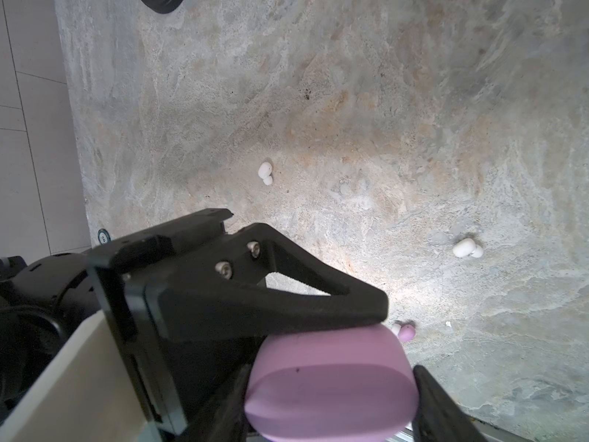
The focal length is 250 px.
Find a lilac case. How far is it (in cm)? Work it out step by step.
Position in the image: (322, 367)
Edge pixels: (248, 383), (415, 383)
Size in pixels = 415 - 248 = 167 px
Real size: about 5.4 cm
Depth = focal length * real size / size in pixels = 250 * 5.4 / 167 = 8.1 cm
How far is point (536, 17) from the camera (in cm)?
20.7
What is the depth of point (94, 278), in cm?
8.5
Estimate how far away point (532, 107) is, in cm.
21.9
